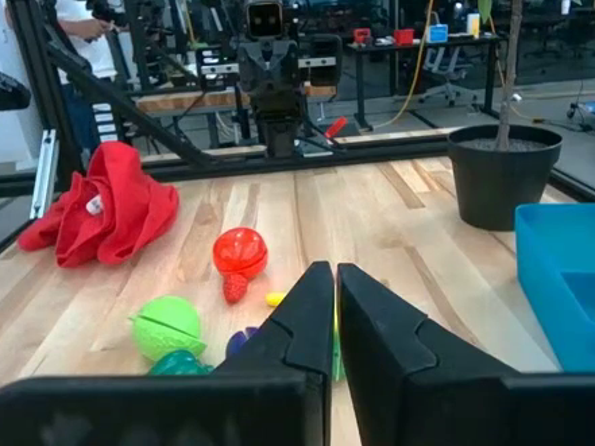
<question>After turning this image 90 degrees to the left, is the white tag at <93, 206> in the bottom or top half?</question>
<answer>bottom</answer>
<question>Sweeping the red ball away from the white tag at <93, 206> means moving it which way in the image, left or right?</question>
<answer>right</answer>
